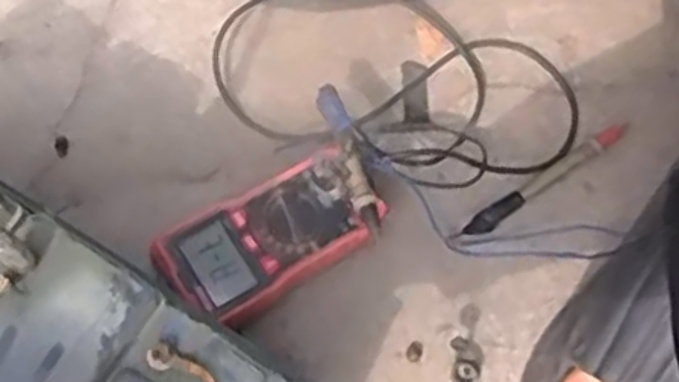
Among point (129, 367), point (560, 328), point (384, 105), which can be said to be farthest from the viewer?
point (384, 105)

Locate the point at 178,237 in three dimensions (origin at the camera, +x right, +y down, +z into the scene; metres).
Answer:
(-0.094, 0.027, 0.538)

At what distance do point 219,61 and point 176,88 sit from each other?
0.112 ft

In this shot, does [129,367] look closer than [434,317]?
Yes

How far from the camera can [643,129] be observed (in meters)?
0.62

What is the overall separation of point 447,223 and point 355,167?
97mm

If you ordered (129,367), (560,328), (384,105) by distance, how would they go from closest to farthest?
(129,367)
(560,328)
(384,105)

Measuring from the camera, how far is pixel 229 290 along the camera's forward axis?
0.53 meters

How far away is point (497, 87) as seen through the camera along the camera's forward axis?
63.2 cm

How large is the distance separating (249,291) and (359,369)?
8.8cm

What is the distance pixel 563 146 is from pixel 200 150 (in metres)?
0.24

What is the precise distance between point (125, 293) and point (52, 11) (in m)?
0.31

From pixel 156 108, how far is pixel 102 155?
0.158ft

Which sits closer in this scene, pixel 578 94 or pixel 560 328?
pixel 560 328

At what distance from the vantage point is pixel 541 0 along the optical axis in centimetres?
65.8

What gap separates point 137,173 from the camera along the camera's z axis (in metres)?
0.60

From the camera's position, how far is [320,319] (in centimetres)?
57.4

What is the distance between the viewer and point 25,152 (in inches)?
23.59

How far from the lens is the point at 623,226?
0.60 metres

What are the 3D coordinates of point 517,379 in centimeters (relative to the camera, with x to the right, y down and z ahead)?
(10.7, 11.4, 56.6)

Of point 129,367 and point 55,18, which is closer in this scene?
point 129,367

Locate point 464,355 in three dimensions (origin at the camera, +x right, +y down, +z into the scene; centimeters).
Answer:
(7.4, 9.8, 55.5)

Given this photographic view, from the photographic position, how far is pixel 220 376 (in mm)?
389
